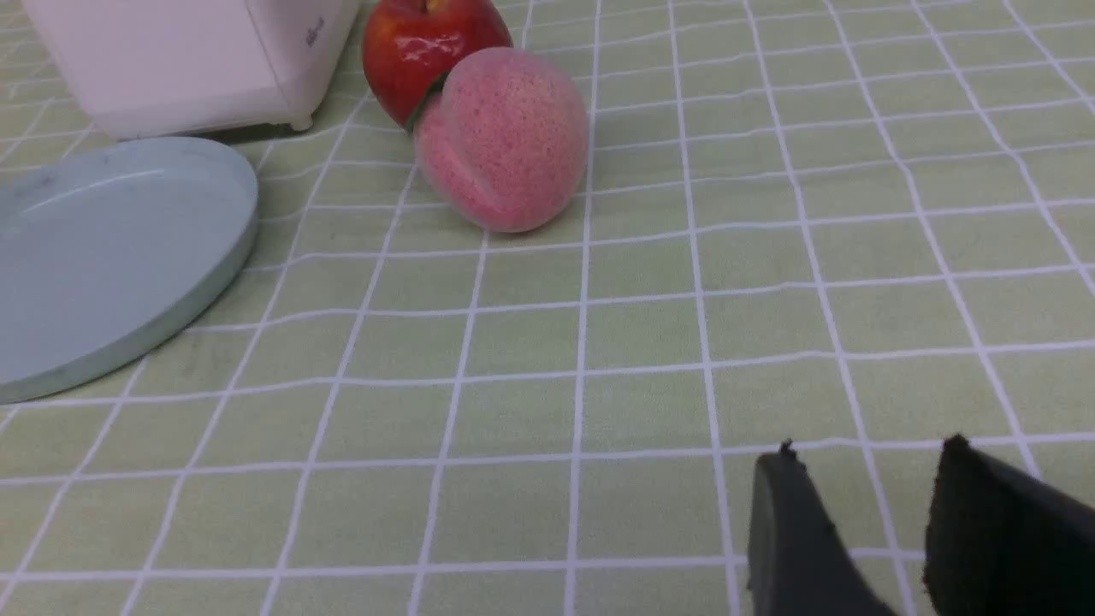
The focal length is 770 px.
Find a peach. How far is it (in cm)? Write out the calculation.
Pixel: (503, 122)
Edges: (455, 209), (559, 70)
Size in pixels = √((559 - 455)² + (209 - 70)²) = 174 px
True size ≈ 7.5 cm
Distance from the camera = focal length · true size / size in pixels = 770 · 7.5 / 174 = 33.2 cm
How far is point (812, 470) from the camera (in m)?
0.25
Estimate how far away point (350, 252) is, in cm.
37.2
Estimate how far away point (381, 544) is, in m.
0.26
